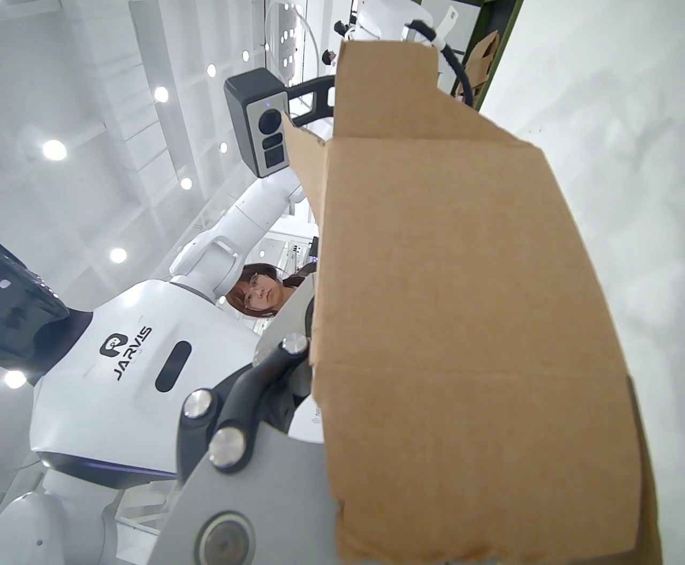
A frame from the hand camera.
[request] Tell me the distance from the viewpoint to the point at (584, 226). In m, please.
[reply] 0.240 m or so.
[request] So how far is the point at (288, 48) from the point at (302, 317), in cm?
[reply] Approximately 776.6 cm.
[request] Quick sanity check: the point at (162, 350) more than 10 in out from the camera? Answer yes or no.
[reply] Yes
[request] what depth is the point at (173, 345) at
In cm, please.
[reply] 35.1 cm or so.
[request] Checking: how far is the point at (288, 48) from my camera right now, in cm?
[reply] It's 573.0 cm away.
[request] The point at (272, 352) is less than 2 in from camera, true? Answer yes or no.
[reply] No
